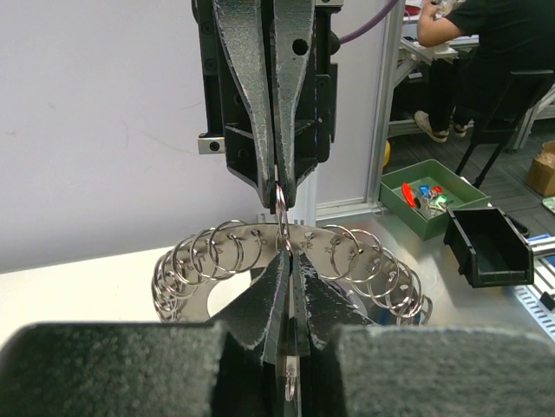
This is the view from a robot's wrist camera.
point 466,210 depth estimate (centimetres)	78.7
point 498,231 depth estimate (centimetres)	78.2
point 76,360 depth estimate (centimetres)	3.3
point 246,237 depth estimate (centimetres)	19.1
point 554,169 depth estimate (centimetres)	217.2
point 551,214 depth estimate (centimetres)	216.3
